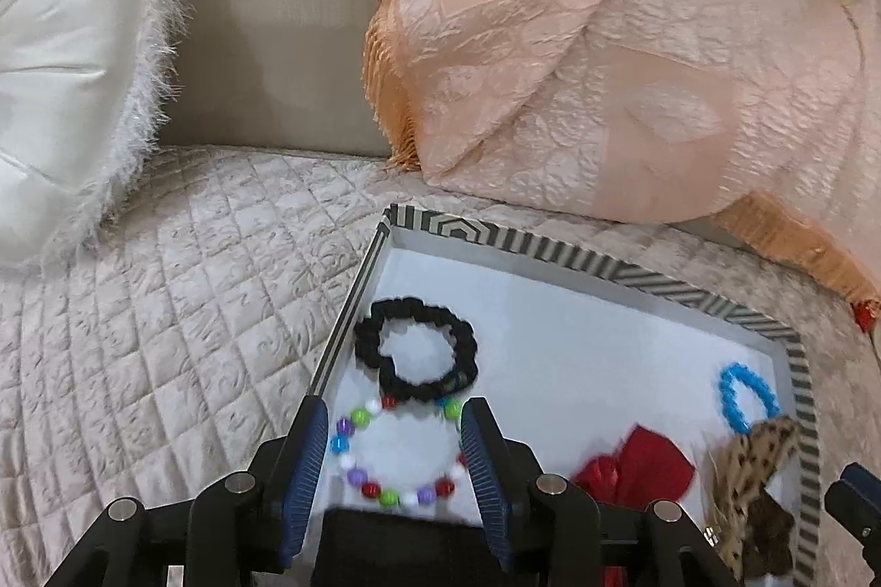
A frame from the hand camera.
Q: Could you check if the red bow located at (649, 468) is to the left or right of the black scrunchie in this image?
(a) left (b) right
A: b
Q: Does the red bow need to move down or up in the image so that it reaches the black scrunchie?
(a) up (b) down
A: a
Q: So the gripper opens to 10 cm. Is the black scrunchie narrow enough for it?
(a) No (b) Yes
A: b
